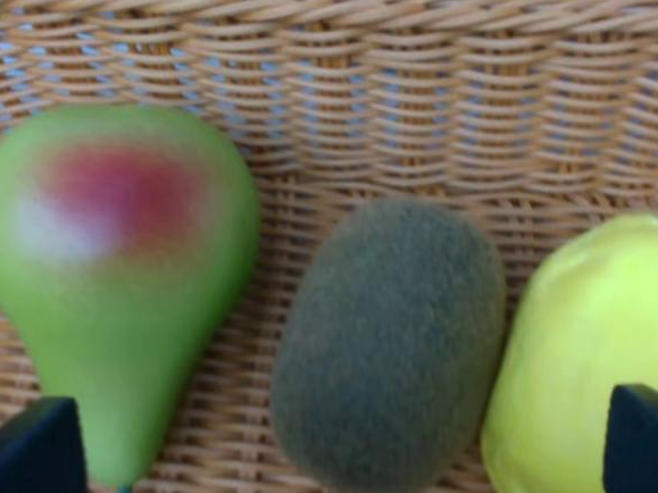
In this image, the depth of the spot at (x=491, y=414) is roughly 16.7 cm.
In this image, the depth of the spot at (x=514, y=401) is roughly 15.9 cm.
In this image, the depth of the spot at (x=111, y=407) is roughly 16.6 cm.
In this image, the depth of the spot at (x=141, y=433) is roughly 17.2 cm.
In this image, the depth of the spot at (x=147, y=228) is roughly 15.5 cm.
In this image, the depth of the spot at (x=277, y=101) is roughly 20.6 cm.
